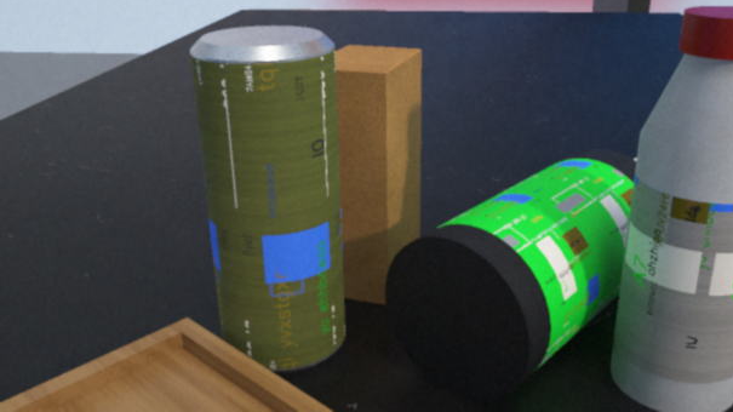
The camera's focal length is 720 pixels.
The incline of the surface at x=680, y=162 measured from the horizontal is 90 degrees.
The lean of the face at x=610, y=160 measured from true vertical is 81 degrees.
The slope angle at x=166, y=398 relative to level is 0 degrees.
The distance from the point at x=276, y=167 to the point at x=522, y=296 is 0.10 meters.
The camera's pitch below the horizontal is 23 degrees.
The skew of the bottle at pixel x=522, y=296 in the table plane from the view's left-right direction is 48 degrees.
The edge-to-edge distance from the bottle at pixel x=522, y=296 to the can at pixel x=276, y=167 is 0.02 meters.
